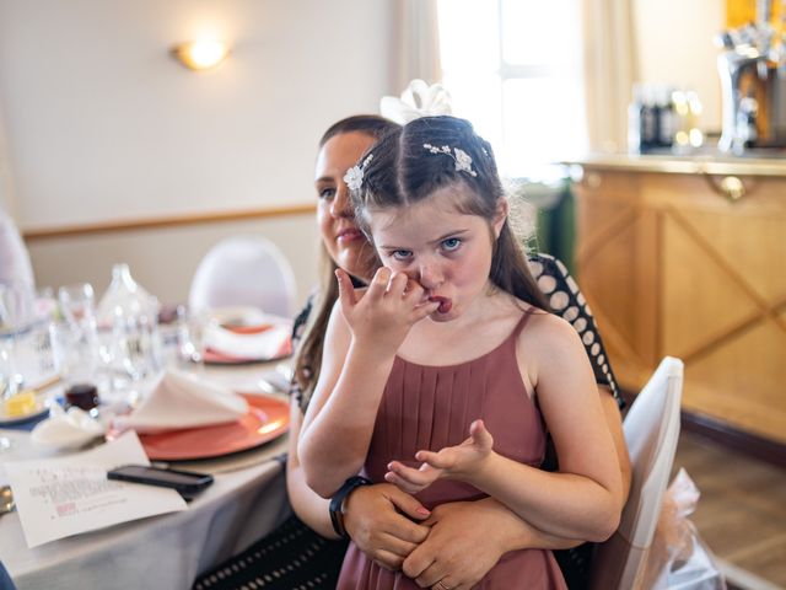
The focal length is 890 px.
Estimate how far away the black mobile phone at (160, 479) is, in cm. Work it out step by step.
Edges: (109, 470), (209, 486)
Real span across the line of sight ~ 15.9 cm
Span in the image = sqrt((209 - 109)**2 + (486 - 470)**2) = 101 px
Distance from the camera = focal length * real span / span in the image = 890 * 15.9 / 101 = 140.1 cm
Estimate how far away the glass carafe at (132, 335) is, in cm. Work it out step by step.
Edges: (122, 263), (126, 389)
Real span across the line of sight ~ 27.6 cm
Span in the image = sqrt((126 - 122)**2 + (389 - 263)**2) = 126 px
Distance from the camera = focal length * real span / span in the image = 890 * 27.6 / 126 = 195.0 cm
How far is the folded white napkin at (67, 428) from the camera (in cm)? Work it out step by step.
Edges: (33, 428), (105, 433)
Real span across the line of sight ~ 12.7 cm
Span in the image = sqrt((105 - 33)**2 + (433 - 428)**2) = 72 px
Distance from the camera = focal length * real span / span in the image = 890 * 12.7 / 72 = 157.0 cm
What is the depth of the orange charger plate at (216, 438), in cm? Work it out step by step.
Edges: (149, 459), (288, 404)
Real span across the line of sight ~ 26.6 cm
Span in the image = sqrt((288 - 149)**2 + (459 - 404)**2) = 149 px
Distance from the camera = focal length * real span / span in the image = 890 * 26.6 / 149 = 158.9 cm
